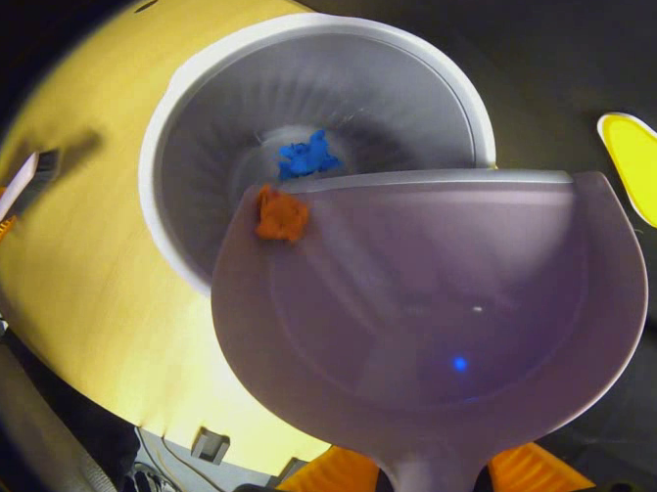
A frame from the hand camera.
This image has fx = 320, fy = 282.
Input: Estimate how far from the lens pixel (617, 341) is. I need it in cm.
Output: 8.3 cm
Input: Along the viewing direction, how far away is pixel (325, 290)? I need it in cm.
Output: 17.6 cm
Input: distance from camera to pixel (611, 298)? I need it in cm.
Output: 10.0 cm
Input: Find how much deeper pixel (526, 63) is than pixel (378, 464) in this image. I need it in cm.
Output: 13.5 cm
